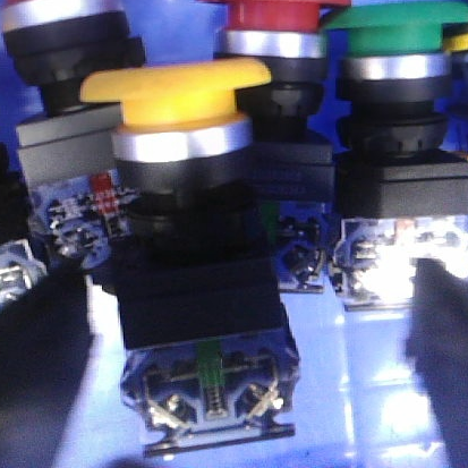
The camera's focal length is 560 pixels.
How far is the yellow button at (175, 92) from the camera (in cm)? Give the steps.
Actual size ≈ 1.1 cm
Edges: (173, 66), (179, 124)
Size in pixels = √((179 − 173)² + (124 − 66)²) = 58 px
Distance = focal length × actual size ÷ size in pixels = 560 × 1.1 ÷ 58 = 10.6 cm
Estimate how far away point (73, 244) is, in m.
0.129
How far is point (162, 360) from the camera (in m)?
0.116
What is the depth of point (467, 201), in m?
0.132
